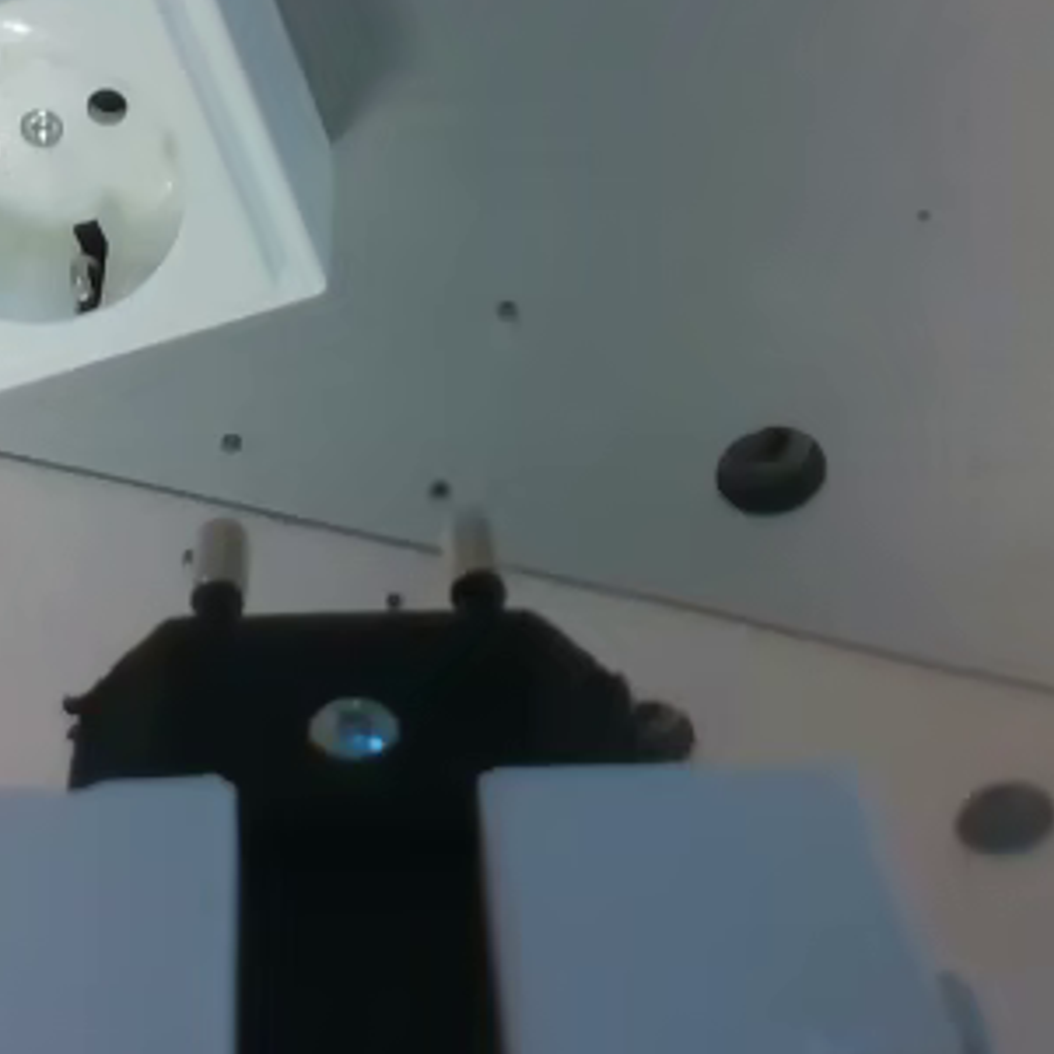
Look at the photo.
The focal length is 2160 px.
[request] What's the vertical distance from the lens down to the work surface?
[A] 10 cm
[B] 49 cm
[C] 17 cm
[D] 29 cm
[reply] [D]
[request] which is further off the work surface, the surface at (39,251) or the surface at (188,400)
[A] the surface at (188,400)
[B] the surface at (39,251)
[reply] [B]
